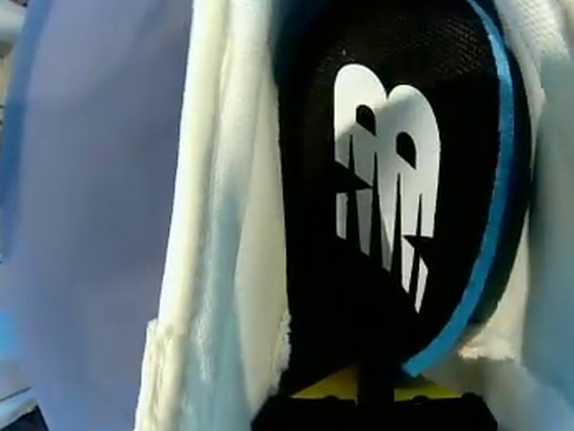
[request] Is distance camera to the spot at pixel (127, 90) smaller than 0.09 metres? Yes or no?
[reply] no
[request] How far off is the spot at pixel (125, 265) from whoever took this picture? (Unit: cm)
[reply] 17.3 centimetres
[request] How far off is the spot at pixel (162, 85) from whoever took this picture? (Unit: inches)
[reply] 6.5 inches
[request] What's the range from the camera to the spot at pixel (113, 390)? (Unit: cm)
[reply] 18.4 centimetres
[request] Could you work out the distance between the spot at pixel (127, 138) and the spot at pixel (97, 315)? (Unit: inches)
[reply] 4.0 inches
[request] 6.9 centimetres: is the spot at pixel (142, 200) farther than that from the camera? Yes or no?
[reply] yes
